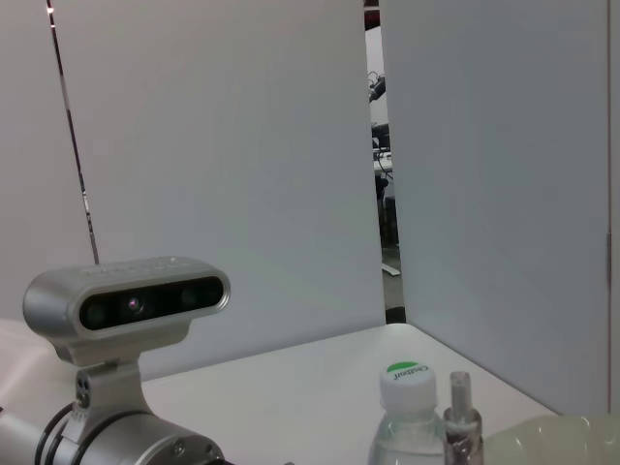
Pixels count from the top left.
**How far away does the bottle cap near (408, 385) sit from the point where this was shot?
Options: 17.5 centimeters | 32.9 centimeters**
32.9 centimeters

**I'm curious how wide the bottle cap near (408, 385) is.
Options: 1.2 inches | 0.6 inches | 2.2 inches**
1.2 inches

